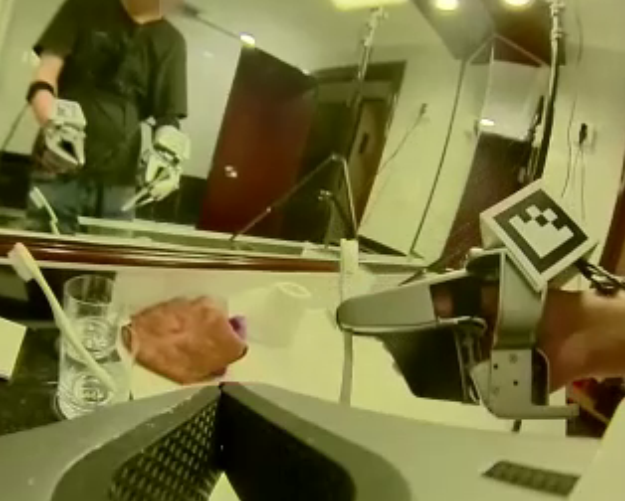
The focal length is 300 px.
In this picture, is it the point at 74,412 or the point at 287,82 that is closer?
the point at 74,412

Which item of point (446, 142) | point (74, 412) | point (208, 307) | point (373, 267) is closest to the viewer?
point (74, 412)

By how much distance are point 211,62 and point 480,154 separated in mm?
1674

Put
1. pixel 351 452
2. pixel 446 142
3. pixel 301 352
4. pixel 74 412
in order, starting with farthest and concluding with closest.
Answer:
1. pixel 446 142
2. pixel 301 352
3. pixel 74 412
4. pixel 351 452

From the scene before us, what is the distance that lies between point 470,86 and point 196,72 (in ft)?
5.288

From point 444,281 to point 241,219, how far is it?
198.5cm

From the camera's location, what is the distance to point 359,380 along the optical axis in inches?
20.37

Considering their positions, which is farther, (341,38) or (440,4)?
(341,38)

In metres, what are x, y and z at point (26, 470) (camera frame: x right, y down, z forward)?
(-0.055, 0.049, 0.036)

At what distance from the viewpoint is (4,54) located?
2.551 feet

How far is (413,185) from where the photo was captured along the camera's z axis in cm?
166.9

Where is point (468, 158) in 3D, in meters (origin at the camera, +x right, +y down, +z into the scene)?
(0.816, -0.454, 1.518)

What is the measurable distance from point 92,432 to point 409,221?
1735mm

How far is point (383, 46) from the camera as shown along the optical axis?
1777mm

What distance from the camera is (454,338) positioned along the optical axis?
0.217 metres

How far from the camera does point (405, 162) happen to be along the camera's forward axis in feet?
5.571

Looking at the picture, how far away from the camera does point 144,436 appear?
62 millimetres

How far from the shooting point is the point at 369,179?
1833mm

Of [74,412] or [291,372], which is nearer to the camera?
[74,412]

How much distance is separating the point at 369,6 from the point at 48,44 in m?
1.126

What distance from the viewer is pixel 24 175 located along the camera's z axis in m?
1.046

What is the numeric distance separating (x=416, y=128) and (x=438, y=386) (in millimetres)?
1702

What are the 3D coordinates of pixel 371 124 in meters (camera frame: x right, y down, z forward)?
(0.391, -0.774, 1.842)
